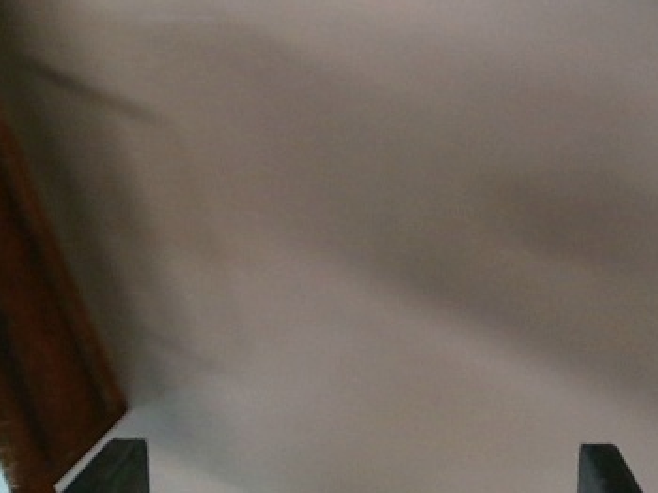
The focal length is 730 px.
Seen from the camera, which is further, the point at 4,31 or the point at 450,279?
the point at 4,31

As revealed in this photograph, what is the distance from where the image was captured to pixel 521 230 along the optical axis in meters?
0.335

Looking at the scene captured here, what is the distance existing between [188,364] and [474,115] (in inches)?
11.01

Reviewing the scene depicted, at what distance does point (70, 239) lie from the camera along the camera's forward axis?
1.616 feet

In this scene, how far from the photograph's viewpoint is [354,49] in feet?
1.070

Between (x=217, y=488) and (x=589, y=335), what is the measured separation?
0.332 m

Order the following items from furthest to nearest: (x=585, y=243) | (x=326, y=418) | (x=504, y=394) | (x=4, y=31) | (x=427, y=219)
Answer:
(x=326, y=418), (x=4, y=31), (x=504, y=394), (x=427, y=219), (x=585, y=243)

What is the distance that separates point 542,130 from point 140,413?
38.4 centimetres

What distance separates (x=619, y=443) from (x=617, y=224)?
13.0 centimetres

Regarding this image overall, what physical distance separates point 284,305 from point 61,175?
0.162m

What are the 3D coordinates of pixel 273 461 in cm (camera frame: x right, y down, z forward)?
(-3.6, 14.6, 52.0)

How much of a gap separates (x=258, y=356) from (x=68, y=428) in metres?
0.148

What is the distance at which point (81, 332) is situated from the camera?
20.65 inches

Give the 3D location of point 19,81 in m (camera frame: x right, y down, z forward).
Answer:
(-0.178, -0.096, 0.438)

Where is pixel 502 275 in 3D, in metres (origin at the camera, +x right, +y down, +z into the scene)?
(0.086, 0.014, 0.353)

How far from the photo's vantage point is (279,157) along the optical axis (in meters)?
0.378

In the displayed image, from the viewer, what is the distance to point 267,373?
47.4 cm

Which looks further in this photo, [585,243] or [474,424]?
[474,424]

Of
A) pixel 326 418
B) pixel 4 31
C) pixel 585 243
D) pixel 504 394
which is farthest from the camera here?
pixel 326 418

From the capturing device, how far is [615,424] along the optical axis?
369 mm

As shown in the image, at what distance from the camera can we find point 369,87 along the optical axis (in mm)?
333

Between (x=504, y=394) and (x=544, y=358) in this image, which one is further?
(x=504, y=394)

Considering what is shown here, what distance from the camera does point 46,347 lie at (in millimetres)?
499
